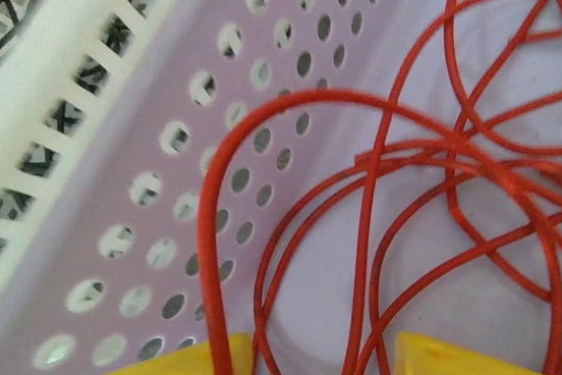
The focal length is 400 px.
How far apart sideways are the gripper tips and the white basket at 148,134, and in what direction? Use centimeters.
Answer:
Roughly 4.0 cm to the left for the white basket at 148,134.
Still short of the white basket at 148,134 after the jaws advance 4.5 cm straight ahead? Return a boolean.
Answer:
False
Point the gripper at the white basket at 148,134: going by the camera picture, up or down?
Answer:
Shift up, then it points at the white basket at 148,134.
